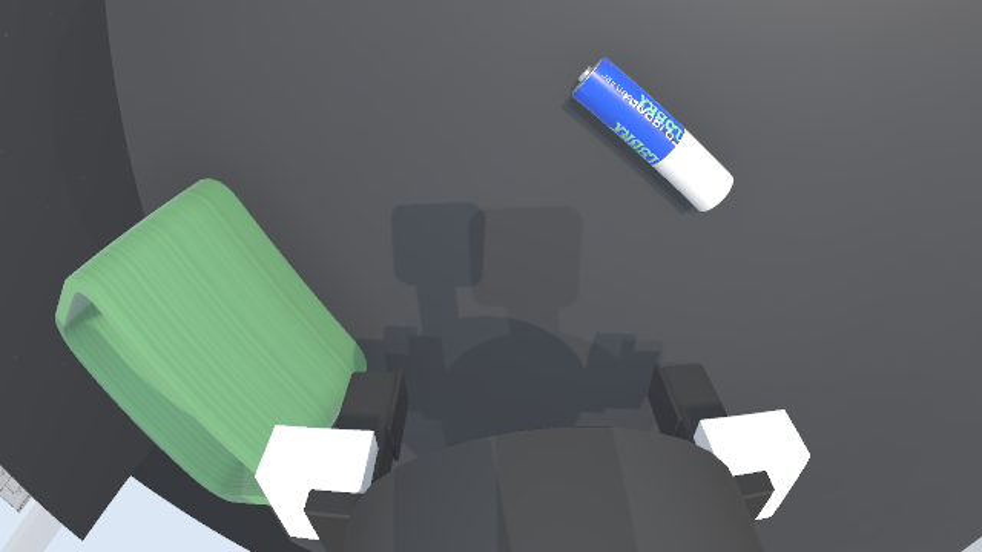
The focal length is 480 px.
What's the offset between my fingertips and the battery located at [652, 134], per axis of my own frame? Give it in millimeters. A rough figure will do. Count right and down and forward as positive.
(32, -61, 26)
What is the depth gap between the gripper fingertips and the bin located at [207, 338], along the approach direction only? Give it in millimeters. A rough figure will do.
34
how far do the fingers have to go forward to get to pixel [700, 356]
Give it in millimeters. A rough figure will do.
38
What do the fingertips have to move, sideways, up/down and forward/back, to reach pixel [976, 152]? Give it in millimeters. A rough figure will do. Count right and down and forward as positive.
(145, -74, 7)
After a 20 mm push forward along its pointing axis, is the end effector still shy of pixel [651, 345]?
Yes.
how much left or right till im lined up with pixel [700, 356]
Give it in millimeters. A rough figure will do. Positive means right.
70
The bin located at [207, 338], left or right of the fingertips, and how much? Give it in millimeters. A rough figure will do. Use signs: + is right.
-117
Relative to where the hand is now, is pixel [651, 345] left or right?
right
